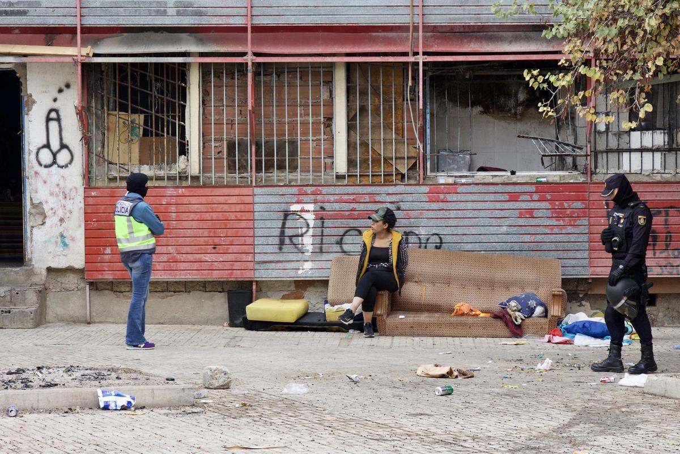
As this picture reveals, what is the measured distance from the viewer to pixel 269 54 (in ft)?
71.4

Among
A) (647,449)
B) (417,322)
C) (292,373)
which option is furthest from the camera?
(417,322)

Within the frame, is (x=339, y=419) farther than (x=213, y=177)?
No

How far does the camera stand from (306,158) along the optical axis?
875 inches

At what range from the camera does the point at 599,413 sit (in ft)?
39.9

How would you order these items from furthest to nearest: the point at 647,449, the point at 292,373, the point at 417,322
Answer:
the point at 417,322 > the point at 292,373 > the point at 647,449

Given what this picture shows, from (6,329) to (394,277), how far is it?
489 centimetres

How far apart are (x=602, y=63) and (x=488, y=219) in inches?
189

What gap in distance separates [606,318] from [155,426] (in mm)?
5614

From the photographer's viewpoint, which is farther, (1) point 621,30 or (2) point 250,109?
(2) point 250,109

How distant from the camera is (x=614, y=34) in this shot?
15773 mm

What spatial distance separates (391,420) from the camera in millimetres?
11758

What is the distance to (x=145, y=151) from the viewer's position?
22.4 meters

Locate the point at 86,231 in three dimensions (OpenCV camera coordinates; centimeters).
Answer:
(-321, 6, 2152)

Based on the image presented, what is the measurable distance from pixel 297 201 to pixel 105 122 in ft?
9.38

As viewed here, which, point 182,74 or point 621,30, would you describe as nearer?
point 621,30

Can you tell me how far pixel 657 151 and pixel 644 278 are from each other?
6.69 m

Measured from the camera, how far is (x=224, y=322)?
72.1ft

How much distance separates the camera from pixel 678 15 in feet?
50.9

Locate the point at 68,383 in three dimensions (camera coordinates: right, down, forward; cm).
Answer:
(-210, 121, 1316)

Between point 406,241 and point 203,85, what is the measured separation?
3405mm

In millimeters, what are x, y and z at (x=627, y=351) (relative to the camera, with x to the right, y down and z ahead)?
(3026, 1309, 17906)

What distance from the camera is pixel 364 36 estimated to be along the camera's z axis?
21484mm
